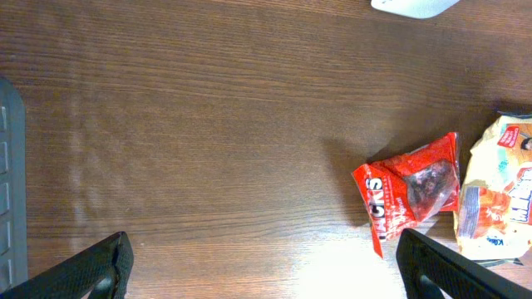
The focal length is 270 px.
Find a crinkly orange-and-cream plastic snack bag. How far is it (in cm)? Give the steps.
Location: (492, 217)
Endpoints: (493, 124), (493, 258)
Span in pixels = 258 - 124 = 134 px
Actual span ≈ 18.0 cm
Depth = focal length * actual span / span in pixels = 270 * 18.0 / 134 = 36.3 cm
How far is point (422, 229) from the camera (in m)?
0.384
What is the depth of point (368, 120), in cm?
34.9
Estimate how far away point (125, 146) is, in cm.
30.0
